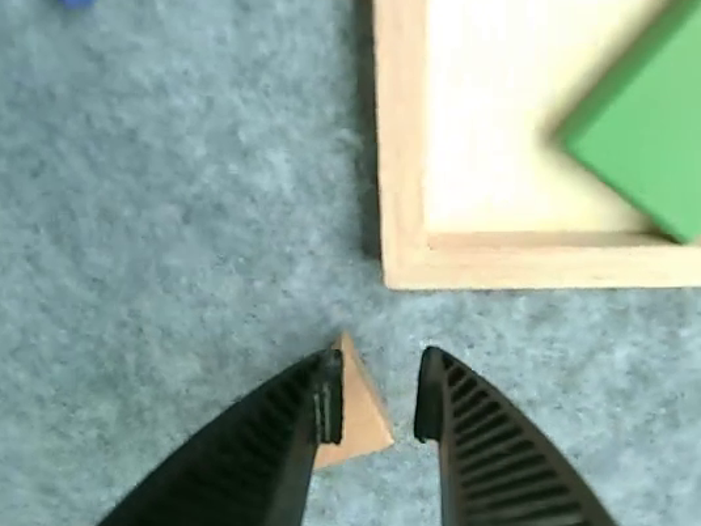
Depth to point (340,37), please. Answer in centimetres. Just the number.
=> 11.5
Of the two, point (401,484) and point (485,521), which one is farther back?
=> point (401,484)
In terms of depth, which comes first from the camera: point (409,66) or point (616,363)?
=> point (409,66)
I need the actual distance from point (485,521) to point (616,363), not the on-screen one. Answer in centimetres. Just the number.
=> 8.0
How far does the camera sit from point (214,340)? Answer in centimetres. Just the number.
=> 15.4
